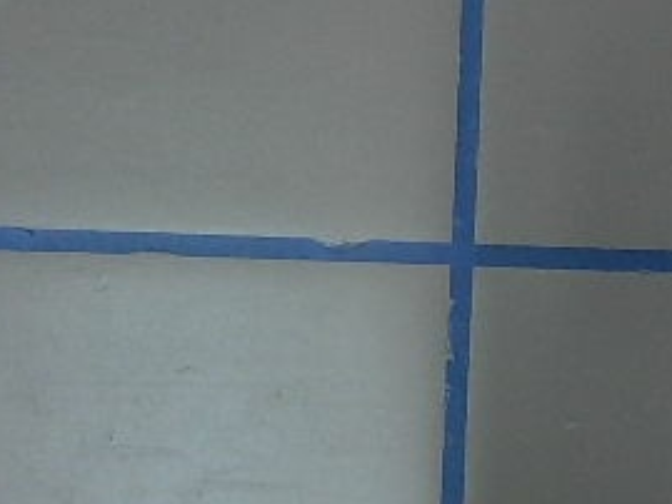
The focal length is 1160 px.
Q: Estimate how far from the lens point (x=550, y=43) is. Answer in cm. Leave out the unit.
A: 50.2
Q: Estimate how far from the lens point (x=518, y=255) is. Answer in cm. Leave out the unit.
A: 50.6
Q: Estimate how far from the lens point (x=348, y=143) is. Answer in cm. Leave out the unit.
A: 50.9
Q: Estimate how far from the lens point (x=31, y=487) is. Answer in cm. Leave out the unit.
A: 52.2
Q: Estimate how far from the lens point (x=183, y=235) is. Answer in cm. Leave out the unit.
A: 51.5
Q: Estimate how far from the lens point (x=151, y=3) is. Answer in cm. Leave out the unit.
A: 51.2
